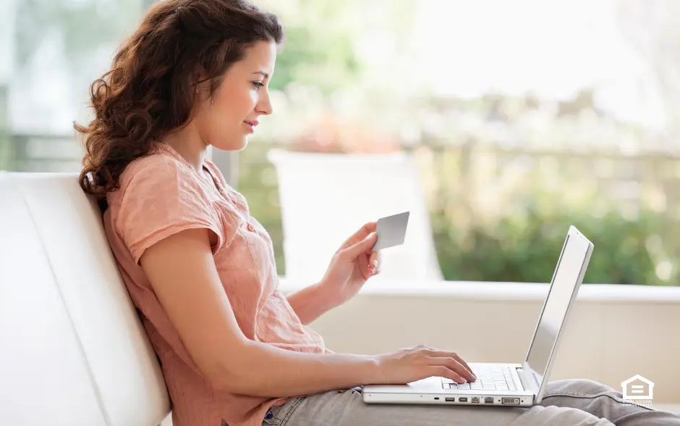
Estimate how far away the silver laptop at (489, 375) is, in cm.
214.8
